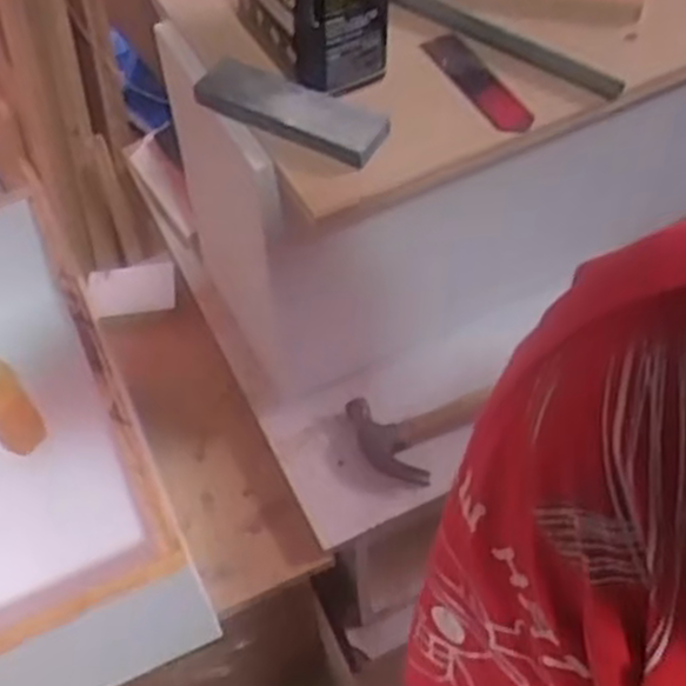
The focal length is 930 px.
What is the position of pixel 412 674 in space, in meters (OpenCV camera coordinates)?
(0.030, 0.145, 0.412)

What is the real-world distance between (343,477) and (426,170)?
1.455 feet

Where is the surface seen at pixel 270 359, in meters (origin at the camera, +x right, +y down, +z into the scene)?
(-0.087, 0.020, 1.101)

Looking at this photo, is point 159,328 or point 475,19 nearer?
point 475,19

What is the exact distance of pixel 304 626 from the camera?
50.74 inches

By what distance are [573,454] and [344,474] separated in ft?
2.902

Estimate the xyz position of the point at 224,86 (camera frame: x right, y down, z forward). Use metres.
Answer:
(-0.110, -0.238, 0.852)

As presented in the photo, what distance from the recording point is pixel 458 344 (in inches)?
47.39

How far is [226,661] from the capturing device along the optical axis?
47.80 inches

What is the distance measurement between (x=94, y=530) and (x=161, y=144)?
0.574 metres

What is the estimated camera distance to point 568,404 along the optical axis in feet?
0.826

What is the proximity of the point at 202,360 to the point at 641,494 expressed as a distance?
1.028 metres

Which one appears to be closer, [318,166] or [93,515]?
[318,166]

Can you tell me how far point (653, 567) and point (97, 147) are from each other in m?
1.332

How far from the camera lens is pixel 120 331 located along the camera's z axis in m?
1.260

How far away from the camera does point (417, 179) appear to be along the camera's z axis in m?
0.822

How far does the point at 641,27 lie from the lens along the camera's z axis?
946 mm

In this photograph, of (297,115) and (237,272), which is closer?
(297,115)

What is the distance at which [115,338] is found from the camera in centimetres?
123.7

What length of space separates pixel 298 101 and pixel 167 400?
47.0 centimetres

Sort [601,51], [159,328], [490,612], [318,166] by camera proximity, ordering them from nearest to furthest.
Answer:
1. [490,612]
2. [318,166]
3. [601,51]
4. [159,328]

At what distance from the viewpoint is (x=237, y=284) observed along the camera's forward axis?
3.439ft

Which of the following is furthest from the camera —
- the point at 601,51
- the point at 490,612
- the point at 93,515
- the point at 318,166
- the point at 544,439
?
the point at 93,515
